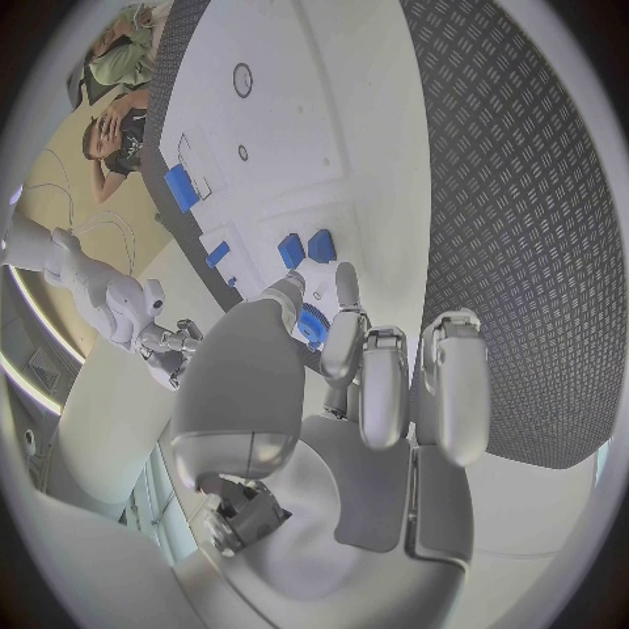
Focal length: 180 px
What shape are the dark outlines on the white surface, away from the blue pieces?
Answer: Round, like rings
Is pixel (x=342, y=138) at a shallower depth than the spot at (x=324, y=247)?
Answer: yes
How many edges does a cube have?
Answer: Twelve edges
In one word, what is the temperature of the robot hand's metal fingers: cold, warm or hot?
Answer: Unknown
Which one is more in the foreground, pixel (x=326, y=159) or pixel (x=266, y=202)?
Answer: pixel (x=326, y=159)
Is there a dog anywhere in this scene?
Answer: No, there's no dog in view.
